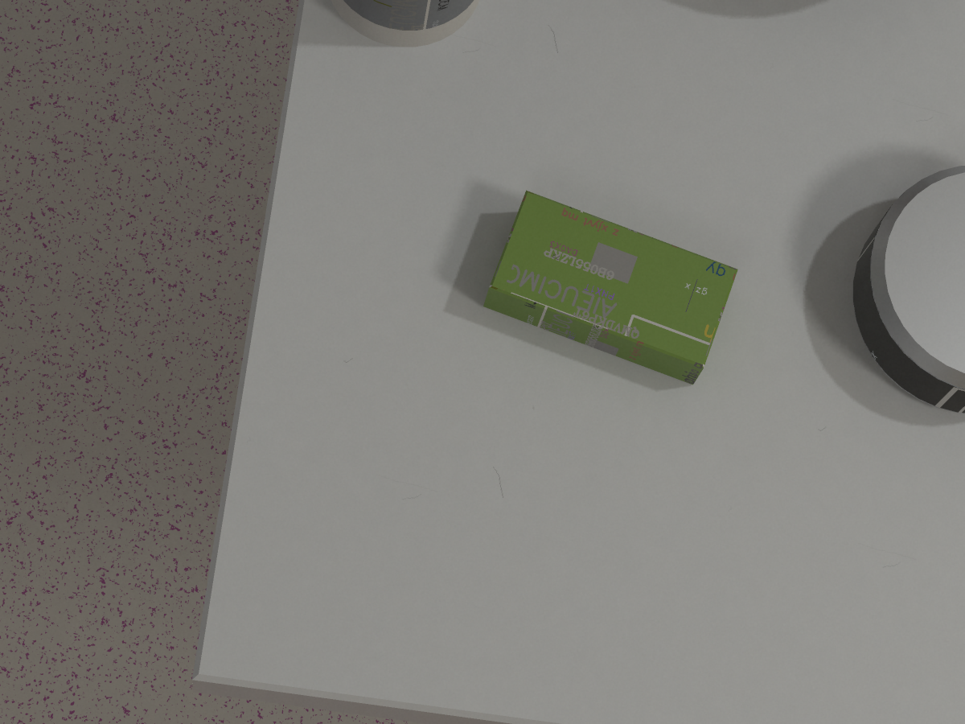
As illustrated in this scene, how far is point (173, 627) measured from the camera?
1.760 metres

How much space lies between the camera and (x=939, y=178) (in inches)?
34.54

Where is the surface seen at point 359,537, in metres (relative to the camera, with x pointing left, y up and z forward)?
(0.042, -0.061, 0.855)

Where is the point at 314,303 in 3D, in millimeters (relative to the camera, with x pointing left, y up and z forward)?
(59, 21, 878)

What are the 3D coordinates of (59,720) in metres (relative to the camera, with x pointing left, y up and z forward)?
(0.296, -0.251, 1.734)

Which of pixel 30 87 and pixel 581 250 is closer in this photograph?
pixel 581 250

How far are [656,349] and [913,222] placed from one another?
10.1 cm

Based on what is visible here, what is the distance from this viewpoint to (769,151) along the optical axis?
911mm

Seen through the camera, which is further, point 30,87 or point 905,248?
point 30,87

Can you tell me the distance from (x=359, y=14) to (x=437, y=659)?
23.4cm

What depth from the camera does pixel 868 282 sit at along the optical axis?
0.871 m

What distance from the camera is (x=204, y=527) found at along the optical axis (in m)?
1.783

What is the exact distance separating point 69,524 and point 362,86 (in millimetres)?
932

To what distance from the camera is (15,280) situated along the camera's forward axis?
5.979ft

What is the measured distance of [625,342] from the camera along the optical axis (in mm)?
865

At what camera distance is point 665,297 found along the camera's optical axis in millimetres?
867

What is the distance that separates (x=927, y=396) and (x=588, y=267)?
0.424 feet

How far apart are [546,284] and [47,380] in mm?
999

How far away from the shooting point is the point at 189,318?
182.7 cm

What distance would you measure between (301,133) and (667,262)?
0.463 feet

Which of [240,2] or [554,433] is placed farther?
[240,2]
